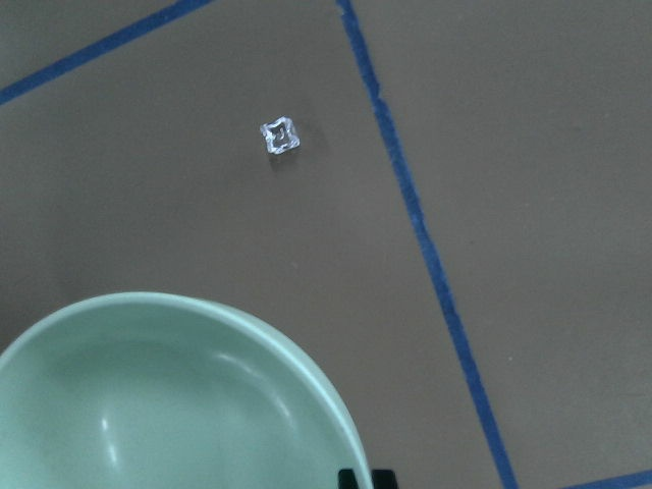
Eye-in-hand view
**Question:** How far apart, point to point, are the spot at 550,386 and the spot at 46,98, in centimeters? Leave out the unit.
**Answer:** 40.9

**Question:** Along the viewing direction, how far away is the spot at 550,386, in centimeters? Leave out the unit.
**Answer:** 31.4

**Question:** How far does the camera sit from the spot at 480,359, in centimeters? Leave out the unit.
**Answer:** 31.8

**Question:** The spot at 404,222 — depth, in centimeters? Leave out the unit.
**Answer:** 31.4

